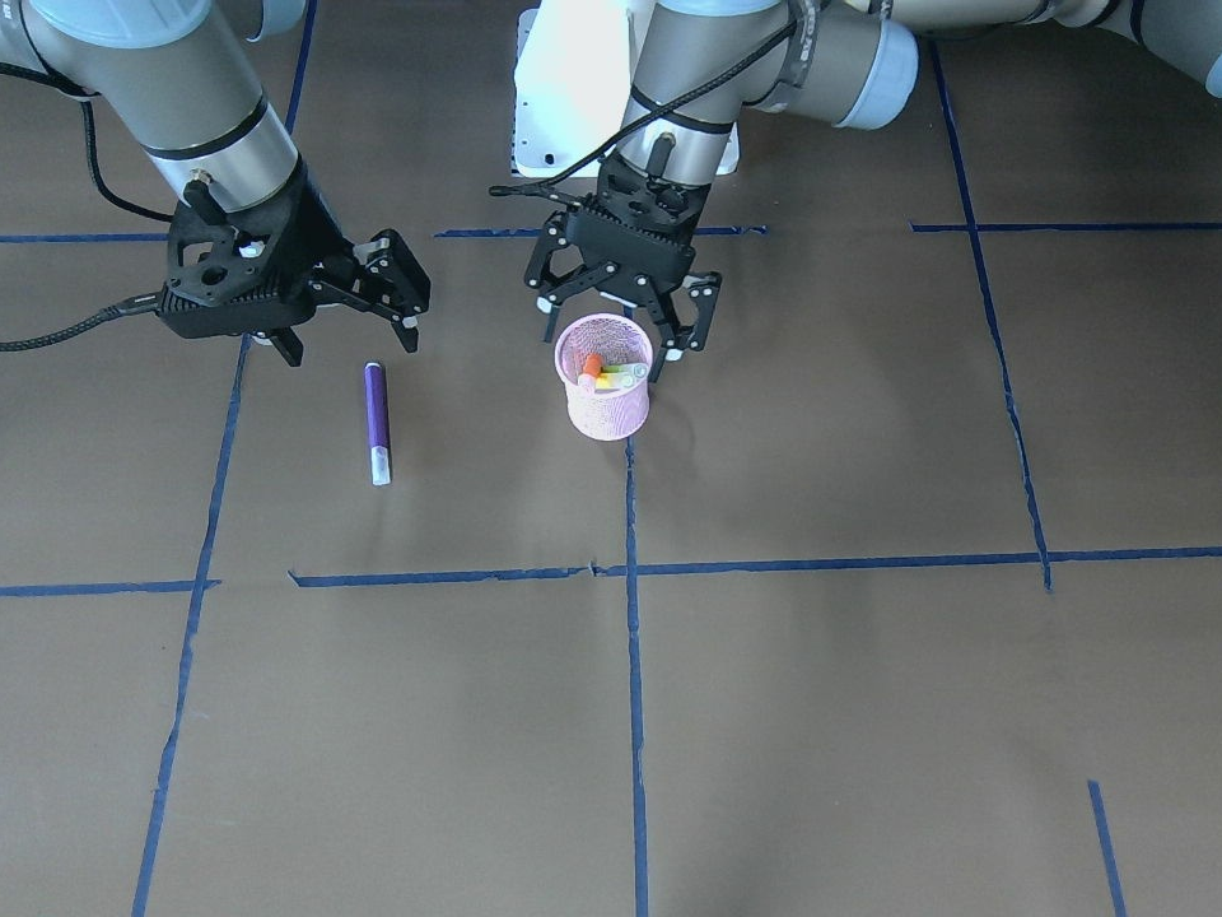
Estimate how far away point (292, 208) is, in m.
0.535
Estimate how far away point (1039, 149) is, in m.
1.073
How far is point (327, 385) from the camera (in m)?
0.900
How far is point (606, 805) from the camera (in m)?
0.750
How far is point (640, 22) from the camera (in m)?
0.919
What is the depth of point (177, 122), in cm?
46.6
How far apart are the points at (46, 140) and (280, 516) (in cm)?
57.5
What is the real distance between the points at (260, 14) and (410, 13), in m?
0.600
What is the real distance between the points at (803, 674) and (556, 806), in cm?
24.6
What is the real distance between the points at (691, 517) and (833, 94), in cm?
40.9
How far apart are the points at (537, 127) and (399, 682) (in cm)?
64.5
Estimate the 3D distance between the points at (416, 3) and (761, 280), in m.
0.594
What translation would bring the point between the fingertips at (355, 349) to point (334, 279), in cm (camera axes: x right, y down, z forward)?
1.6, -3.8, -8.0
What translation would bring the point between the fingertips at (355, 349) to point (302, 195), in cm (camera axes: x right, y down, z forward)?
2.2, -7.6, -14.3
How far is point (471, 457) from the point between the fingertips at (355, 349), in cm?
21.6
